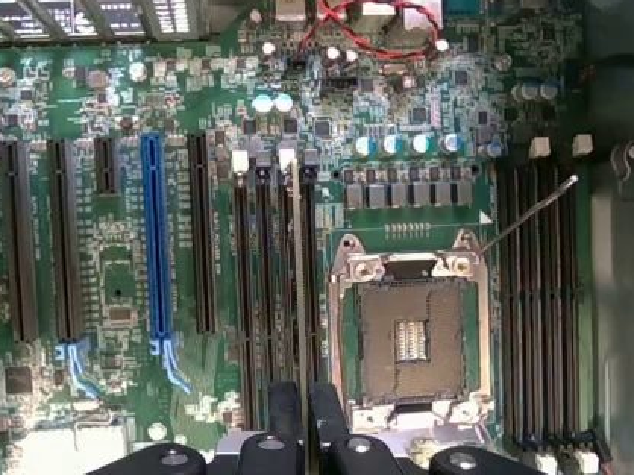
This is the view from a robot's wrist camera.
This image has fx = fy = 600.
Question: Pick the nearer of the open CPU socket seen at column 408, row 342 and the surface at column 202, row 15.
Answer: the surface at column 202, row 15

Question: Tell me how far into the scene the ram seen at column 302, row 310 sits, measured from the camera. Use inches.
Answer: 10.8 in

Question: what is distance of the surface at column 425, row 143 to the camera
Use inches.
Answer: 11.0 in

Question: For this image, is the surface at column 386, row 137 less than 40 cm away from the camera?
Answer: yes

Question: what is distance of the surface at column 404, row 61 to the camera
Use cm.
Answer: 28.5 cm

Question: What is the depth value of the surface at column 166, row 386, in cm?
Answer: 27.1 cm

